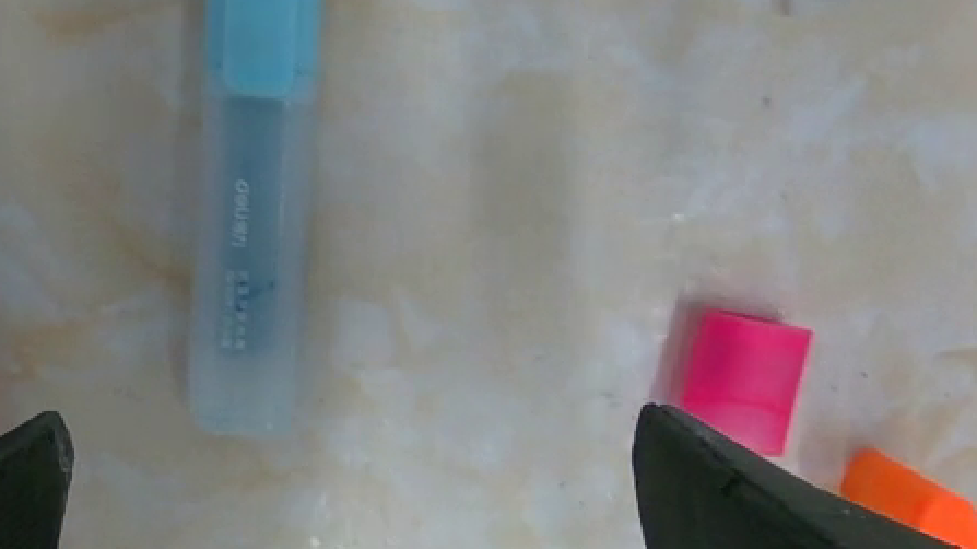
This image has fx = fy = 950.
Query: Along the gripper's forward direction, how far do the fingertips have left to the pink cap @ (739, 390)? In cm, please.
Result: That'd be 4.3 cm.
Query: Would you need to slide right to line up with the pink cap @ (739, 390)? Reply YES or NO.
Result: YES
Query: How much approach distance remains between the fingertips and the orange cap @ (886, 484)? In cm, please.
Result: Close to 3.2 cm.
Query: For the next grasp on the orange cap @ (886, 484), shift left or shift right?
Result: Right, that's it.
